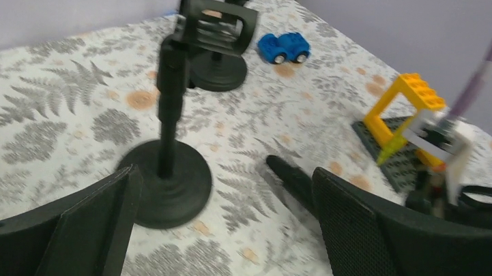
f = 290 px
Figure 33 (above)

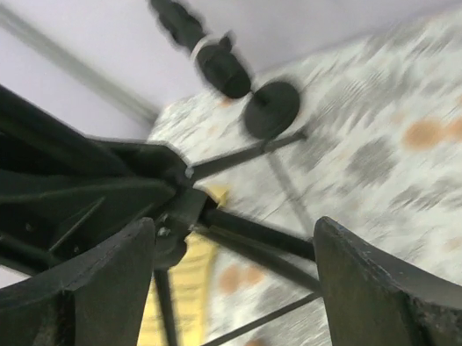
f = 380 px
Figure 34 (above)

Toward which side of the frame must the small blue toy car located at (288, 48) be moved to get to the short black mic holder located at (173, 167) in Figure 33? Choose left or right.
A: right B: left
B
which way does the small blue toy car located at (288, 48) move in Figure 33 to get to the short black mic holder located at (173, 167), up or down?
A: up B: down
B
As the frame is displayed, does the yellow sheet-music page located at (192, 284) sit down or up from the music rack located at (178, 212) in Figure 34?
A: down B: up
A
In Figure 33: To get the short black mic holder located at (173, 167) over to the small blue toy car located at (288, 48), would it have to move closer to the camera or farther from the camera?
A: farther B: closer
A
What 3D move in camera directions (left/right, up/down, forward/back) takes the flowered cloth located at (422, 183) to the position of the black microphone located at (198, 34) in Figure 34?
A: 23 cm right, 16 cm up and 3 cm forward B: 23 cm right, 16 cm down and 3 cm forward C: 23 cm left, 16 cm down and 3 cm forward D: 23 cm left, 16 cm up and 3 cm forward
D
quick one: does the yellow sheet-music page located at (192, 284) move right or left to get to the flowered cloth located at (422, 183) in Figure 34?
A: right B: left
A
